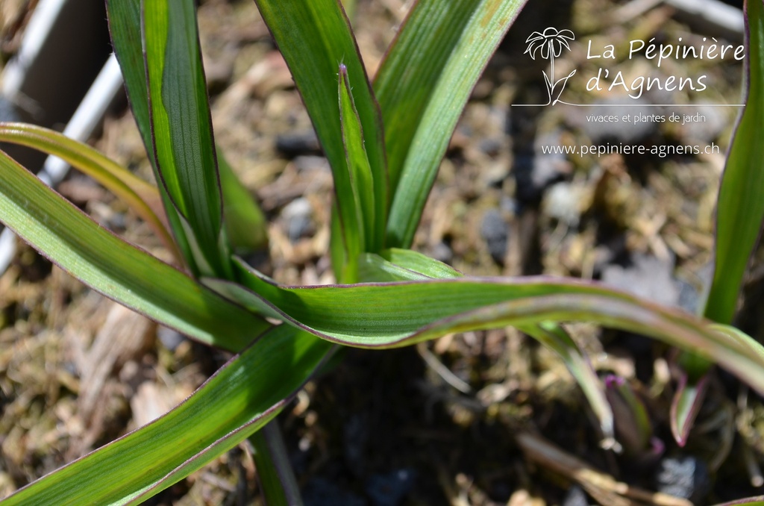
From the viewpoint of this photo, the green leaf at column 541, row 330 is 15.6 centimetres away.
